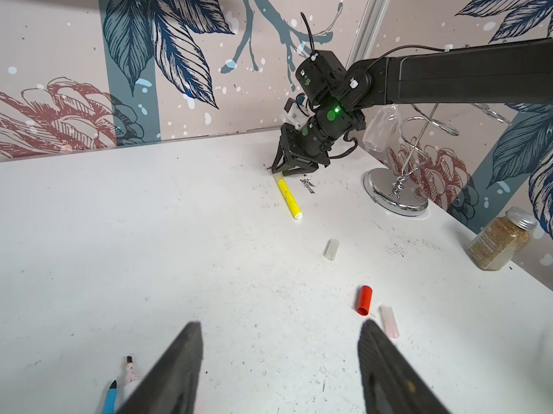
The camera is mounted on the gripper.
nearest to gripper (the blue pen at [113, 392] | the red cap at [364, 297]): the blue pen
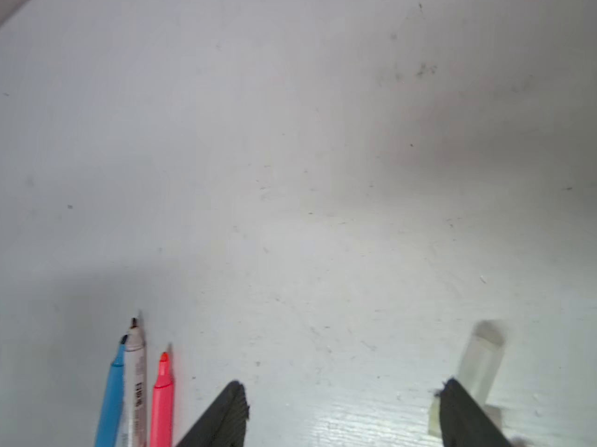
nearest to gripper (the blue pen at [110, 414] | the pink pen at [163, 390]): the pink pen
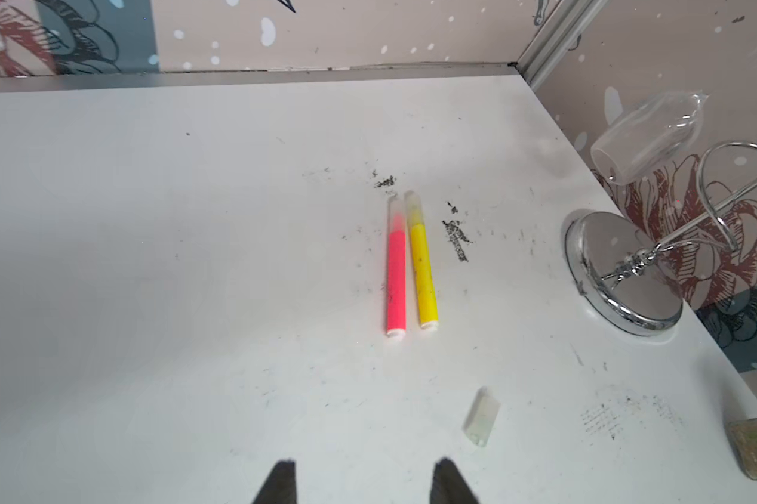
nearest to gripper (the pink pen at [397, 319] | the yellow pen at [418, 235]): the pink pen
